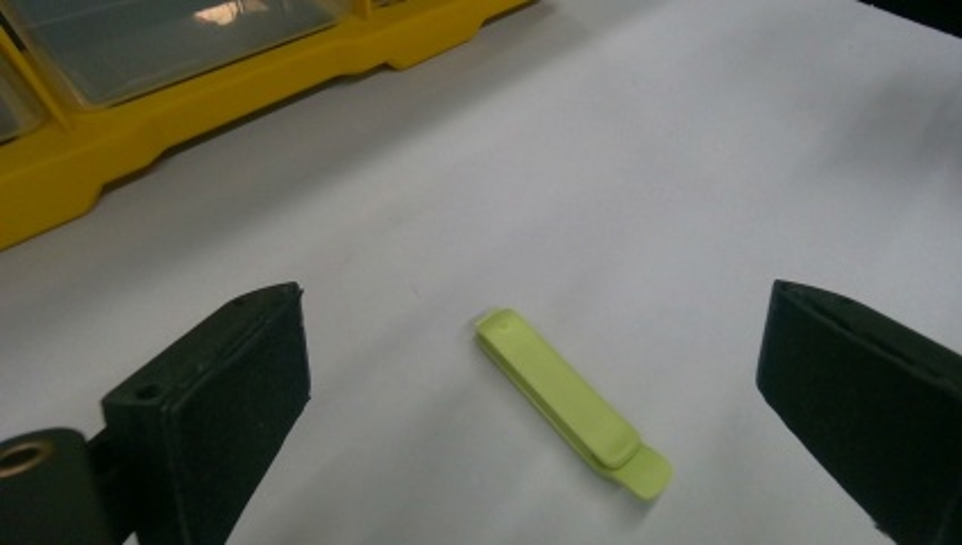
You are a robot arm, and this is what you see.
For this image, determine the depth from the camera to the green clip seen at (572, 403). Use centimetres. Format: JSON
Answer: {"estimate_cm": 13.5}
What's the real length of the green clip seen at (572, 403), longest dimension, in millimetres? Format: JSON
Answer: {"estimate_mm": 67}
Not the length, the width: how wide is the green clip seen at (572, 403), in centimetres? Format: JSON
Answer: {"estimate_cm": 1.5}
